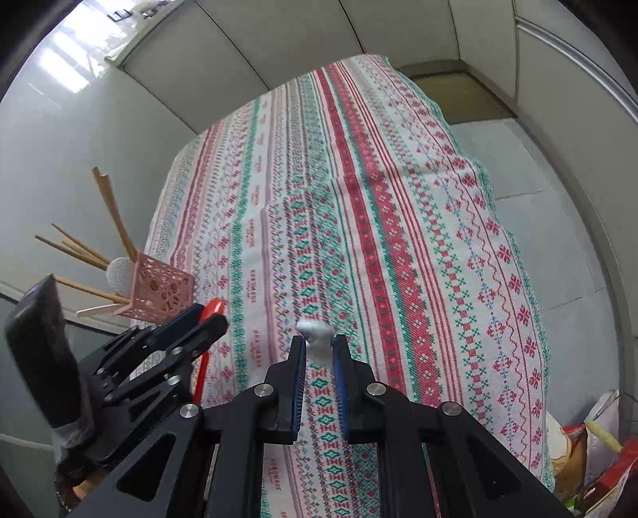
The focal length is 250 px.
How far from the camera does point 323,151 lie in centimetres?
30.4

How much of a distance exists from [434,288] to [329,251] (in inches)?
4.28

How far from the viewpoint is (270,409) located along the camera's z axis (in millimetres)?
72

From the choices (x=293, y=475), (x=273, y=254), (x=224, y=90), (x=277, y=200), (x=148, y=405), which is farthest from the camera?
(x=224, y=90)

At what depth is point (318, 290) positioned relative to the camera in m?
0.241

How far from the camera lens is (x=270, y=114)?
15.88 inches

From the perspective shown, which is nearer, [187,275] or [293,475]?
[293,475]

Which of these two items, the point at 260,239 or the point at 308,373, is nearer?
the point at 308,373

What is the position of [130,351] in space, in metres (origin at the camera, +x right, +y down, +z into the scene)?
(-0.149, 0.056, 0.145)

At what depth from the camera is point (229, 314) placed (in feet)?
0.913

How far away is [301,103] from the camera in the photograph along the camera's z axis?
0.374 m

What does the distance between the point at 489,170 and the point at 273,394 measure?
0.726 m

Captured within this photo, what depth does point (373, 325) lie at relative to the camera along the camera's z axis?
21.1cm

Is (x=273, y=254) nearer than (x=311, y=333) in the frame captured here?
No

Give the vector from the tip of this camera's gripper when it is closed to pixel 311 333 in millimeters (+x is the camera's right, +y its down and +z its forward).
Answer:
(-6, -8, 0)

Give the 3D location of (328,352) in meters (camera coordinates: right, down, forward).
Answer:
(0.004, 0.040, 0.131)

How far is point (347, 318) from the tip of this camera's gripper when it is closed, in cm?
9.6

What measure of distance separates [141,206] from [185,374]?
0.757 m

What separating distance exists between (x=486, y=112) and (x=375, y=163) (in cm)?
74.0

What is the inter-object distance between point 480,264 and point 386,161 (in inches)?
6.15

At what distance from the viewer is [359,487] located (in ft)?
0.546

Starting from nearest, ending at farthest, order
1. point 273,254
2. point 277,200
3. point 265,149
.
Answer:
1. point 273,254
2. point 277,200
3. point 265,149

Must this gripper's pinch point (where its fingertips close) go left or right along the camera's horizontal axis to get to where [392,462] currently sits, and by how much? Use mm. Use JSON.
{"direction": "right", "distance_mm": 17}

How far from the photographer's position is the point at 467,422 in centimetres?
5.5

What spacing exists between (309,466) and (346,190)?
29.4cm

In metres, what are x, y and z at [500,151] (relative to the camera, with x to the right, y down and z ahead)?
(0.527, -0.378, 0.503)

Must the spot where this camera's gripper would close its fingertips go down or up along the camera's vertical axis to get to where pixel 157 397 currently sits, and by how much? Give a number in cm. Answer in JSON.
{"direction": "down", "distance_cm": 2.7}
